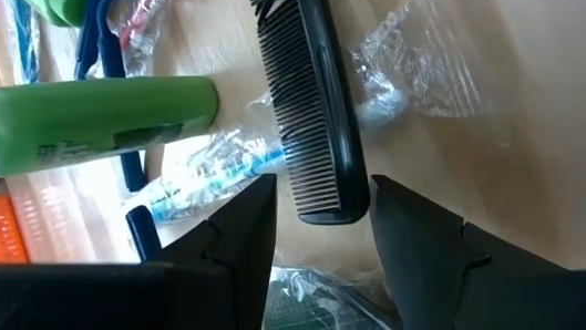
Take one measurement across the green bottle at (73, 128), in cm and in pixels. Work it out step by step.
True size ≈ 2.5 cm
Endpoints: (68, 82), (78, 161)
Size in the image = √((78 - 68)² + (161 - 82)²) = 80 px
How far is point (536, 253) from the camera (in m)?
0.091
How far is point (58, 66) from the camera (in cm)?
24.9
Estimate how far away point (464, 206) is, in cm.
10.0
